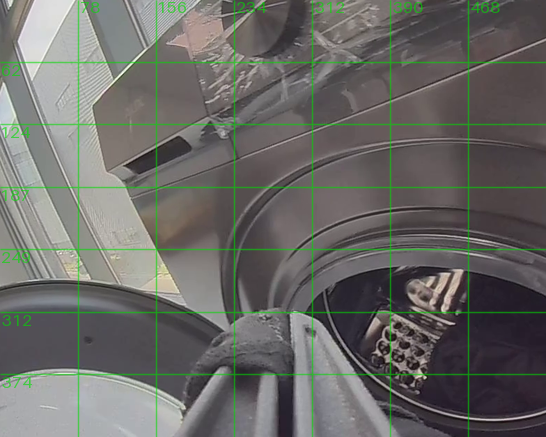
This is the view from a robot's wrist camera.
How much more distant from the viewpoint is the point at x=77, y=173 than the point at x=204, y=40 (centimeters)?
189.4 cm

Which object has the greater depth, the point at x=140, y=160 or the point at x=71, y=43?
the point at x=71, y=43

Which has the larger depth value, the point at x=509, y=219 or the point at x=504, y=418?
the point at x=504, y=418

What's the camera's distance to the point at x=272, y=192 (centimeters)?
27.3 cm

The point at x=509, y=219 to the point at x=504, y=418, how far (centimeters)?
31.6 cm

